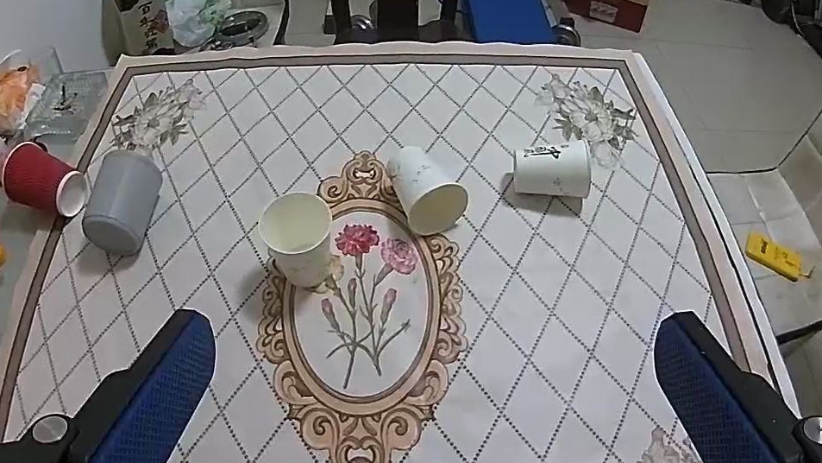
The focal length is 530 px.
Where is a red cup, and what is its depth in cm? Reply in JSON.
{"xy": [37, 181], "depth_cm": 54.6}
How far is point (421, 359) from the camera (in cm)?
50.3
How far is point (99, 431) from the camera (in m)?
0.07
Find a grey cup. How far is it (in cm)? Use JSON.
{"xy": [123, 197], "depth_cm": 53.4}
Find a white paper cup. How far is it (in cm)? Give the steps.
Pixel: (545, 170)
Edges: (514, 169), (590, 169)
Apparent size = 590 - 514 = 76 px
True size: about 9.0 cm
Depth = focal length * true size / apparent size = 530 * 9.0 / 76 = 62.8 cm
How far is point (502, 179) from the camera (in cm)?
66.9
